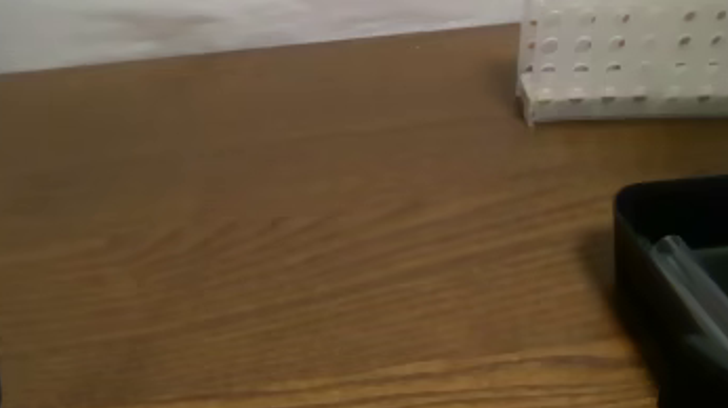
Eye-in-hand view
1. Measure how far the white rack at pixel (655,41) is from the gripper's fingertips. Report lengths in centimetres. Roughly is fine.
The white rack at pixel (655,41) is 44 centimetres away.
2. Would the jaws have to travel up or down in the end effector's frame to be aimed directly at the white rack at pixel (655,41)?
In the tool frame, the vertical direction toward the white rack at pixel (655,41) is down.
